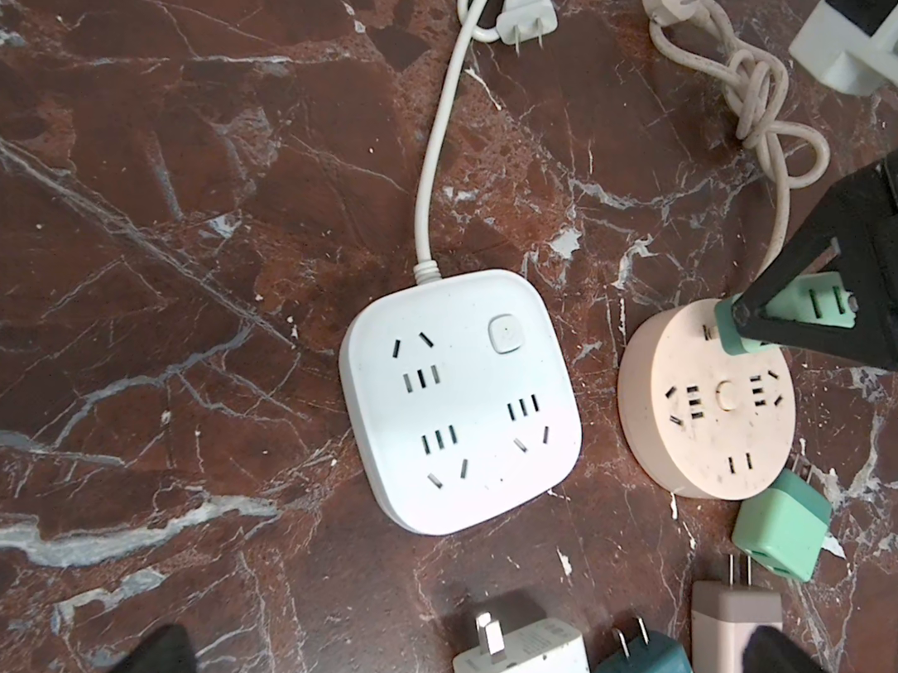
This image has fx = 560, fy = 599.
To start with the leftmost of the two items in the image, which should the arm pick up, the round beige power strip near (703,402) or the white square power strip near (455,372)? The white square power strip
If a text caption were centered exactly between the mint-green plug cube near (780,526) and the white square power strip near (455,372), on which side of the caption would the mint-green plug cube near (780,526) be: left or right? Right
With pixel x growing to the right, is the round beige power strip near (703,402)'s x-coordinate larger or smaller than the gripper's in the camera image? Larger
